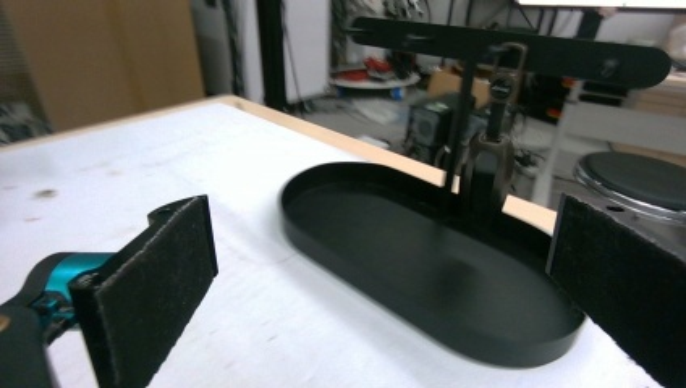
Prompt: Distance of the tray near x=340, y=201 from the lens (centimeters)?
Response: 41

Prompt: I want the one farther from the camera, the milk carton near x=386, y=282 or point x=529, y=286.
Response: not found

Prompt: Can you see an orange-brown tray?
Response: nope

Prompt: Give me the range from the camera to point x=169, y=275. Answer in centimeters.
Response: 7

